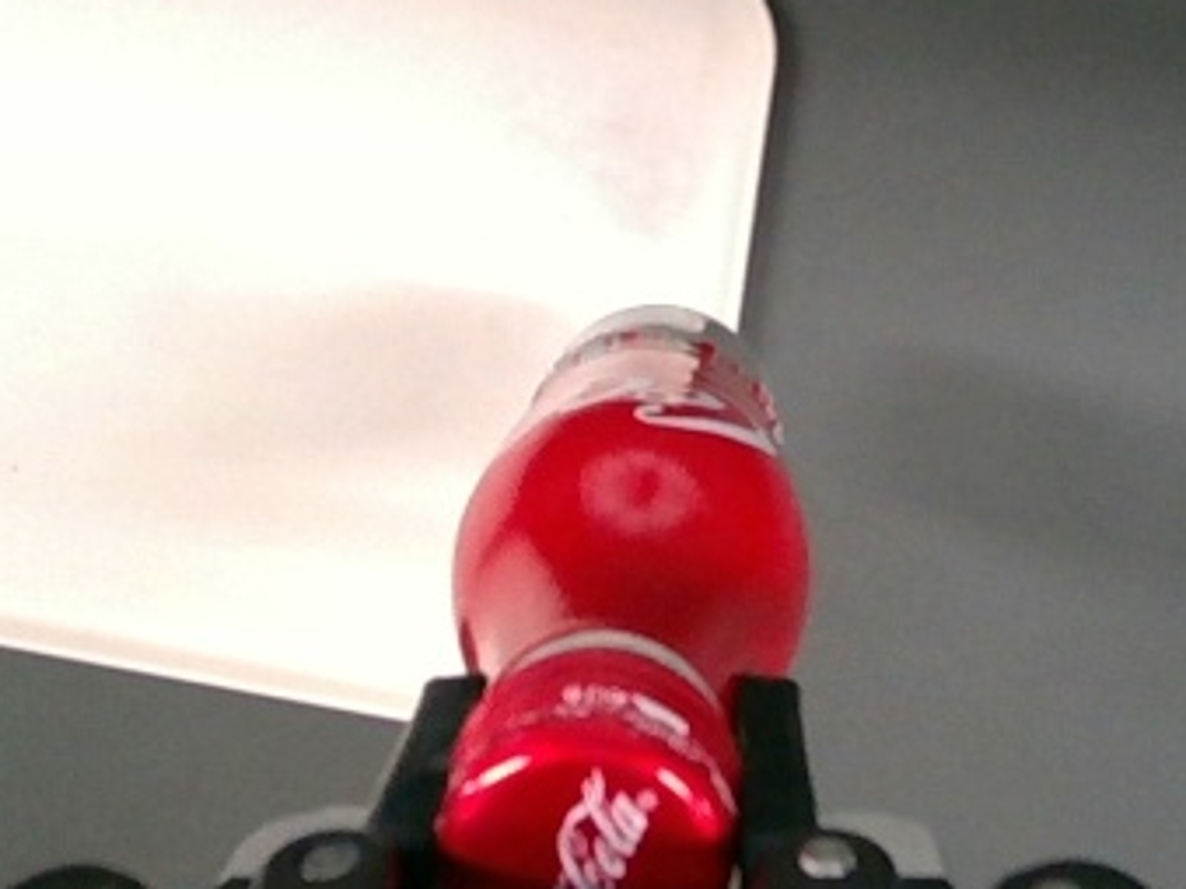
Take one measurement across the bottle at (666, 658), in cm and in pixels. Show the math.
Physical size ≈ 4.1 cm
Opposite edges: (464, 645), (788, 666)
Apparent size = √((788 − 464)² + (666 − 645)²) = 325 px
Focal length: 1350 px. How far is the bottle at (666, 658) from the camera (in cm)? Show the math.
Distance from the camera = focal length × physical size ÷ apparent size = 1350 × 4.1 ÷ 325 = 17.0 cm
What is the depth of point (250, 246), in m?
0.441
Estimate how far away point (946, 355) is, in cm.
42.7
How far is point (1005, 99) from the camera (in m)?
0.413
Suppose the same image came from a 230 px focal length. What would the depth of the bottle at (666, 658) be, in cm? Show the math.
Distance from the camera = focal length × physical size ÷ apparent size = 230 × 4.1 ÷ 325 = 2.9 cm
